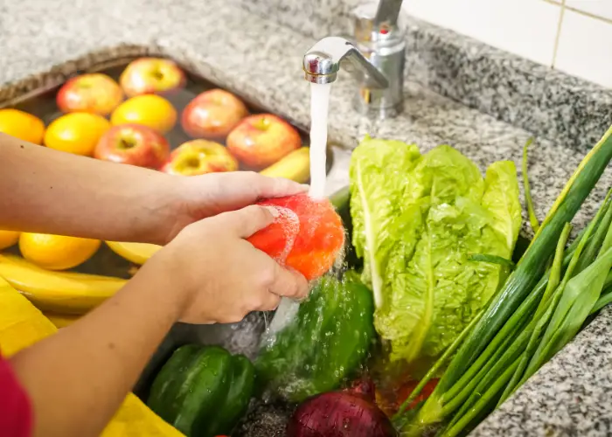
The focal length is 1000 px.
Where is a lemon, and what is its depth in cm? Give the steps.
Location: (57, 250)
Endpoints: (19, 247), (94, 252)
Size in the image = sqrt((94 - 19)^2 + (252 - 247)^2) = 75 px
Physical size: about 7.8 cm
Depth = focal length * physical size / size in the image = 1000 * 7.8 / 75 = 104.0 cm
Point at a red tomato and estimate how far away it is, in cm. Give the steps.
Location: (302, 234)
Endpoints: (258, 204), (339, 250)
Size in the image = sqrt((339 - 258)^2 + (250 - 204)^2) = 93 px
Physical size: about 8.3 cm
Depth = focal length * physical size / size in the image = 1000 * 8.3 / 93 = 89.2 cm
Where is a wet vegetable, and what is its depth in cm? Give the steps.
Location: (430, 239)
Endpoints: (428, 151), (430, 357)
Size in the image = sqrt((430 - 428)^2 + (357 - 151)^2) = 206 px
Physical size: about 19.0 cm
Depth = focal length * physical size / size in the image = 1000 * 19.0 / 206 = 92.2 cm
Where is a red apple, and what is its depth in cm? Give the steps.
Location: (199, 159)
Endpoints: (163, 165), (235, 158)
Size in the image = sqrt((235 - 163)^2 + (165 - 158)^2) = 72 px
Physical size: about 7.9 cm
Depth = focal length * physical size / size in the image = 1000 * 7.9 / 72 = 109.7 cm
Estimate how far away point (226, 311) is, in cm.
84.4
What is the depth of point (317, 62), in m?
0.89
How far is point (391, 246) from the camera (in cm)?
93.4
